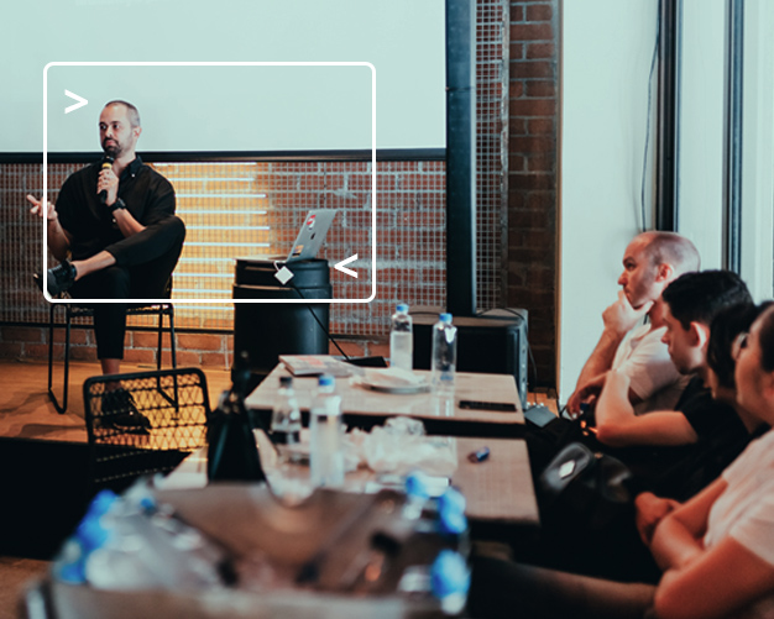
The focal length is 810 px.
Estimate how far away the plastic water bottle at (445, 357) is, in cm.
227.1
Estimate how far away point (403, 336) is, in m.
2.365
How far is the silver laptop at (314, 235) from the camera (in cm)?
365.4
